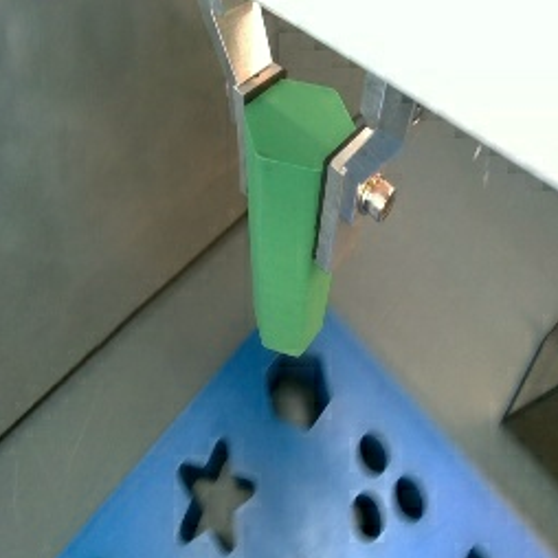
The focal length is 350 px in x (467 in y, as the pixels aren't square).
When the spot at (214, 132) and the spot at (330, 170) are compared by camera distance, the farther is the spot at (214, 132).
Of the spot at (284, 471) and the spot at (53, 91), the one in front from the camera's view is the spot at (284, 471).
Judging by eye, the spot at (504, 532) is eight inches from the camera.
